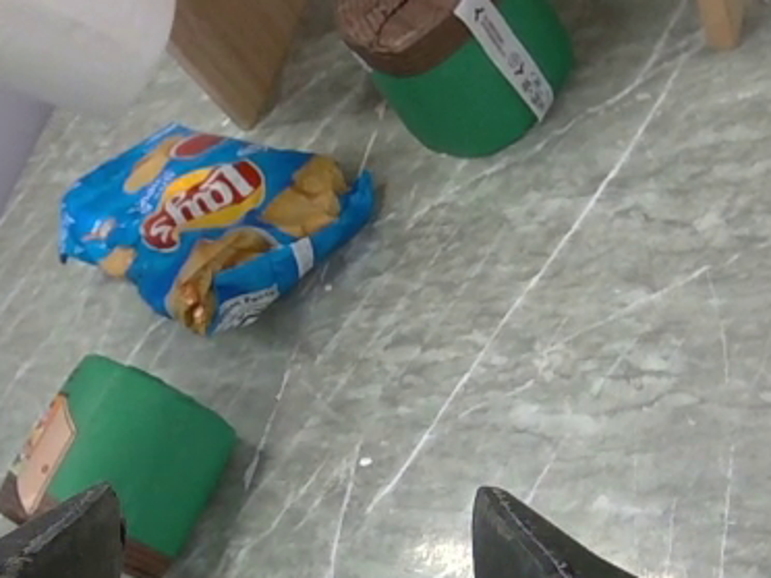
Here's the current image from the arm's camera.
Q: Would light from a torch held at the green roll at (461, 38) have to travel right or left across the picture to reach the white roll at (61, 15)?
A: left
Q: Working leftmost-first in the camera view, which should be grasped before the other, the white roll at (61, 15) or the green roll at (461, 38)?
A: the white roll
